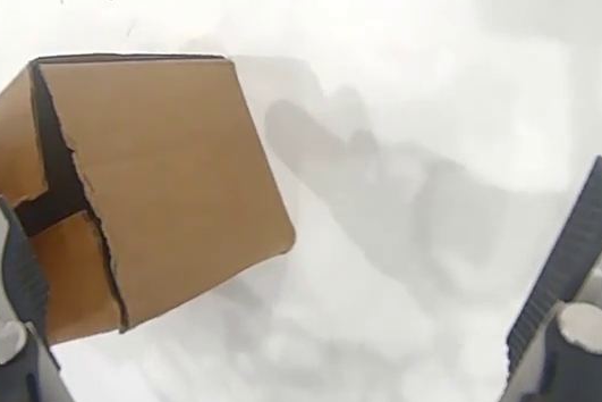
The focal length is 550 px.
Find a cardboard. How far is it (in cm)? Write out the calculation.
Pixel: (133, 170)
Edges: (29, 66), (82, 336)
Size in the image = sqrt((82 - 29)^2 + (336 - 66)^2) = 275 px
True size: about 7.7 cm
Distance = focal length * true size / size in the image = 550 * 7.7 / 275 = 15.4 cm
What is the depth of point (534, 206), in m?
0.159
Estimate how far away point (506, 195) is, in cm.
16.3
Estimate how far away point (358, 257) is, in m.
0.197
